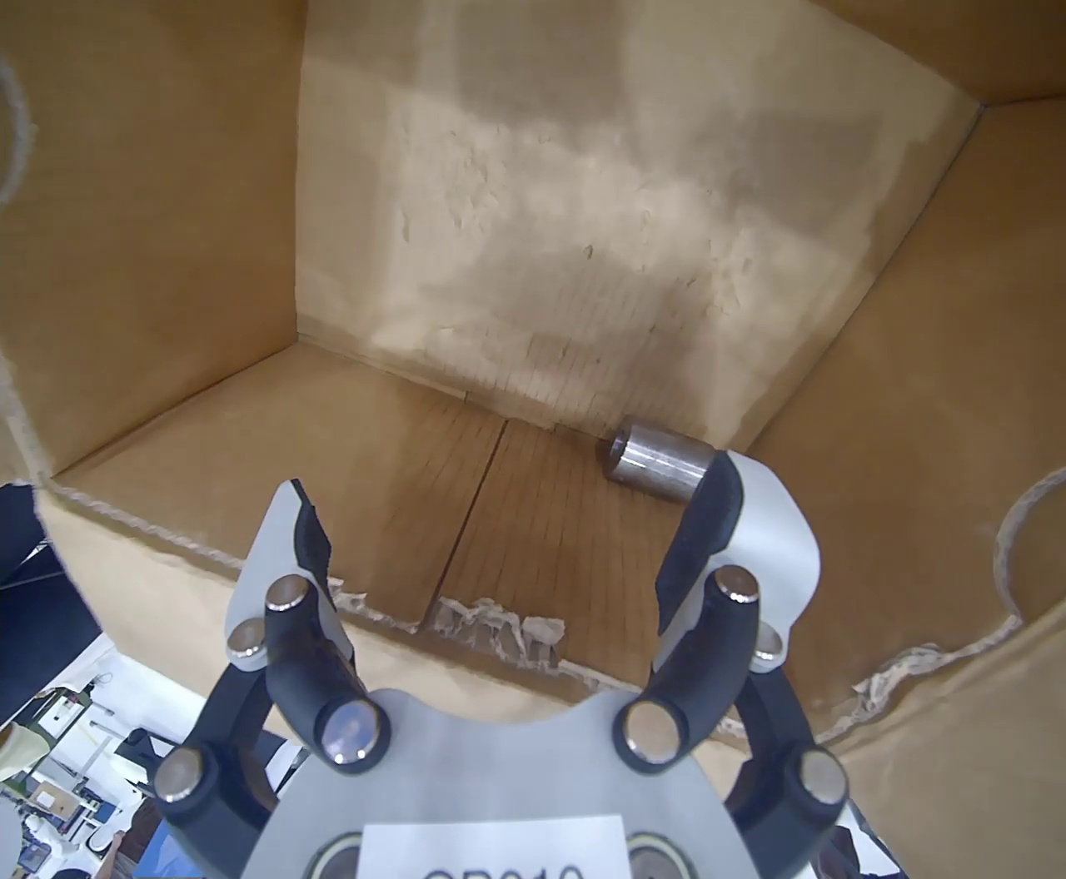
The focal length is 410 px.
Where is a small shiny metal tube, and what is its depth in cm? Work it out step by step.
Pixel: (657, 464)
Endpoints: (647, 491), (668, 431)
Size in pixels = √((668 - 647)² + (491 - 431)²) = 64 px
Physical size ≈ 3.7 cm
Distance = focal length · physical size / size in pixels = 410 · 3.7 / 64 = 23.7 cm
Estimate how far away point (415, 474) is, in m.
0.203
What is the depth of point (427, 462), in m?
0.212
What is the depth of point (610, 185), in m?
0.188
